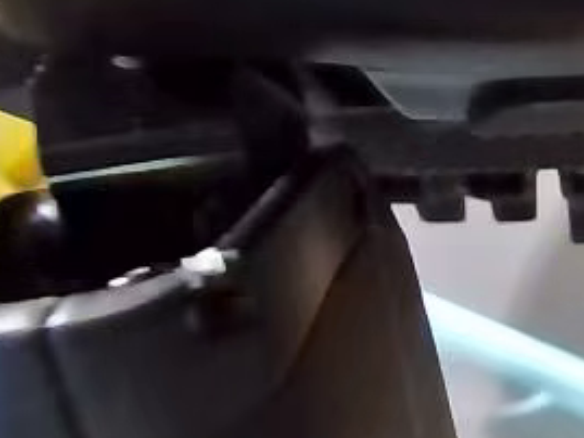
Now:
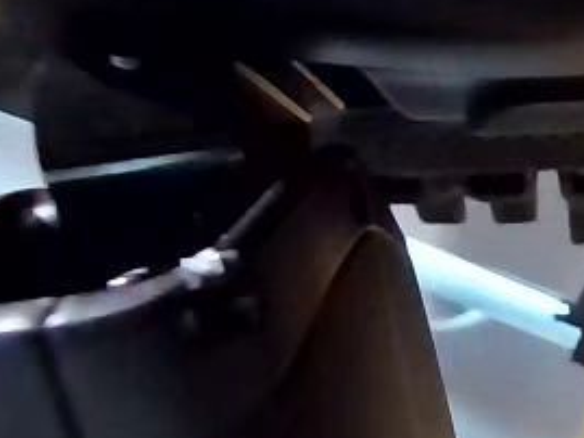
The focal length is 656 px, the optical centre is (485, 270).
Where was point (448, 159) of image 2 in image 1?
on the gripper
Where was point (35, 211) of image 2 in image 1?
on the gripper
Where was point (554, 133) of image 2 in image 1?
on the gripper
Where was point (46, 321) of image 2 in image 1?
on the gripper
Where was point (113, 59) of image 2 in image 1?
on the gripper
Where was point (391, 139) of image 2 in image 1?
on the gripper
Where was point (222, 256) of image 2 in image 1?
on the gripper
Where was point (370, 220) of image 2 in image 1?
on the gripper
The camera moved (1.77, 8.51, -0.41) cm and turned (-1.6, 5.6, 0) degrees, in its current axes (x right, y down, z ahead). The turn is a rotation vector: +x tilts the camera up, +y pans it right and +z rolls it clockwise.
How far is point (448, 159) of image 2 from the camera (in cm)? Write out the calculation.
Same point in image 1: it moves with the camera, so can't triangulate
Estimated depth ~ 6.7 cm
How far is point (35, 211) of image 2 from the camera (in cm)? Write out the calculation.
Same point in image 1: it moves with the camera, so can't triangulate
Estimated depth ~ 5.7 cm
